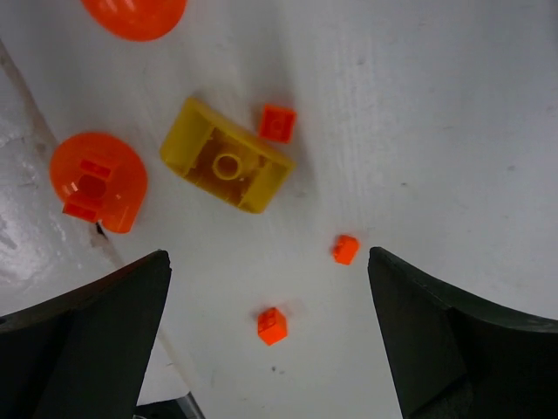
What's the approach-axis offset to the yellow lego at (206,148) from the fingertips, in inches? approx. 1.8 in
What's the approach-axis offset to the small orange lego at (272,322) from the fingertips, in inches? approx. 0.3 in
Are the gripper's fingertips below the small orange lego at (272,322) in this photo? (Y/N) N
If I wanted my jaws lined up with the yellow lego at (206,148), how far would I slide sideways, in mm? 30 mm to the left
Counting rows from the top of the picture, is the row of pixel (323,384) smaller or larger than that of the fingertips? larger
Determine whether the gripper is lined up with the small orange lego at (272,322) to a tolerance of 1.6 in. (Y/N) N
